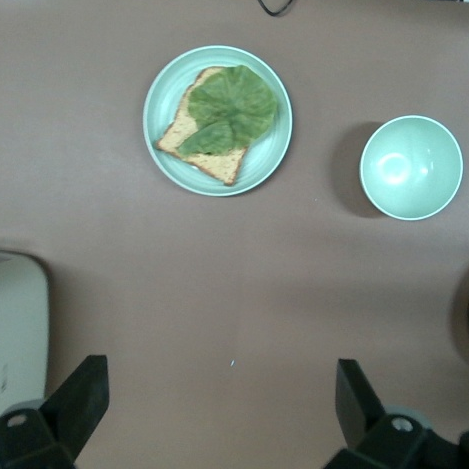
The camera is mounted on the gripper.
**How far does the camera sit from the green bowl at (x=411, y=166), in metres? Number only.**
0.539

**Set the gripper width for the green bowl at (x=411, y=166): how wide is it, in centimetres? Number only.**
12.9

